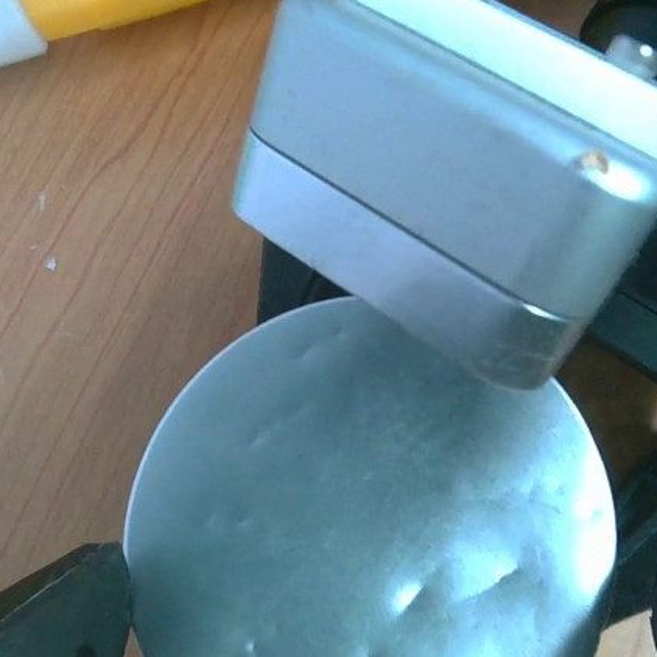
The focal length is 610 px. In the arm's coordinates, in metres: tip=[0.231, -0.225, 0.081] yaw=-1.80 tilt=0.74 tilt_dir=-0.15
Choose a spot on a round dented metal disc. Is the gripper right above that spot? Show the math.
Round dented metal disc: pixel (369, 531)
Going straight down, the gripper lands at: (395, 580)
Gap right in the picture ≈ -0.004 m
Gap up in the picture ≈ 0.008 m
Picture right, in the arm's axes = (cos(yaw), sin(yaw)) = (cos(-1.80), sin(-1.80)) = (-0.227, -0.974)
Picture up, in the arm's axes = (-sin(yaw), cos(yaw)) = (0.974, -0.227)
Move = gap right × picture right + gap up × picture up = -0.004 × (-0.227, -0.974) + 0.008 × (0.974, -0.227) = (0.009, 0.002) m
Goal = tip + move = (0.231, -0.225) + (0.009, 0.002) = (0.240, -0.223) m
Distance to move = √(0.009² + 0.002²) = 0.009 m
Lined up (within 0.02 m)? 0.009 < 0.02, so yes
